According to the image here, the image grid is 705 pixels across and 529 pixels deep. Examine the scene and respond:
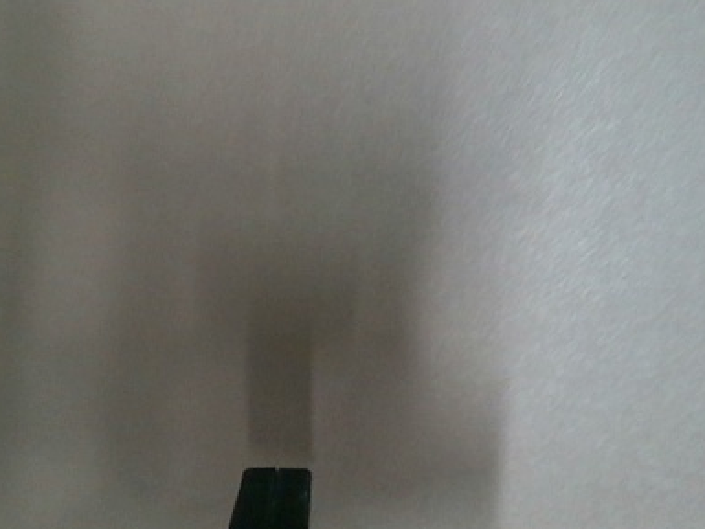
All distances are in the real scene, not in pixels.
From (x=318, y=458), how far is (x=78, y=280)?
0.222ft

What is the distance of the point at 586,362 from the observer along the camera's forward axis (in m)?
0.155

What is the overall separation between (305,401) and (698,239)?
0.090 meters

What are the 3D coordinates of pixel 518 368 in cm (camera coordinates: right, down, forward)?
(3.6, 2.2, 15.5)

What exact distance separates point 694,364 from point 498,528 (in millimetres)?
55

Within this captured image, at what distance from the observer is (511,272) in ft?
0.505

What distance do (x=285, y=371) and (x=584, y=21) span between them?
0.098 meters

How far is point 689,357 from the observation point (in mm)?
154

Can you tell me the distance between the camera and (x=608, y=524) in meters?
0.158

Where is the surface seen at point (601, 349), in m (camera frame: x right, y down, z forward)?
(0.053, 0.018, 0.154)

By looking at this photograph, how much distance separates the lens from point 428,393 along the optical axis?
0.157 meters

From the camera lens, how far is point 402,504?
0.523 ft

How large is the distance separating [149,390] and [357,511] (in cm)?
5.4

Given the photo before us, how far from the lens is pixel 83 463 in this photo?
16.3 cm

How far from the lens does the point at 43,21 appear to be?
155 mm

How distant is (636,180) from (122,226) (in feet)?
0.367

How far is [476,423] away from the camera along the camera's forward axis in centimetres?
15.7

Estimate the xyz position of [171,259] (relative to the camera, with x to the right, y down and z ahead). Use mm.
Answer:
(-40, -1, 157)
